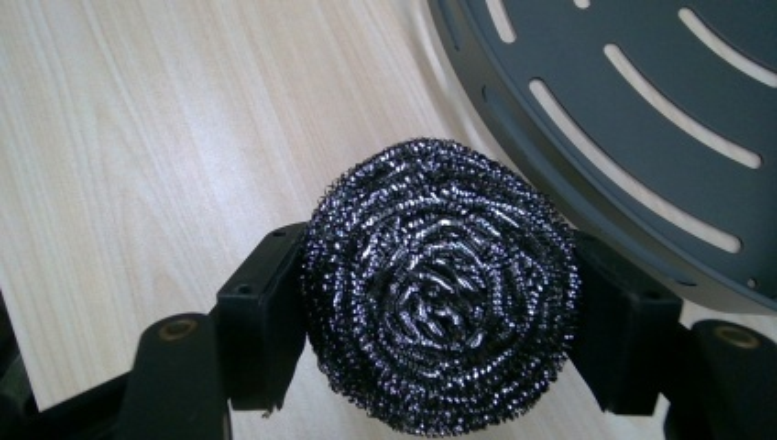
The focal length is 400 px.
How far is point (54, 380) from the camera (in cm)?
17.5
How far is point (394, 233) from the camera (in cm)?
7.5
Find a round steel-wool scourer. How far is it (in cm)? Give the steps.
Pixel: (440, 281)
Edge pixels: (303, 287), (578, 287)
Span in pixels = 578 - 303 = 275 px
True span ≈ 5.5 cm
Depth = focal length * true span / span in pixels = 400 * 5.5 / 275 = 8.0 cm
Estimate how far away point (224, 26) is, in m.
0.194
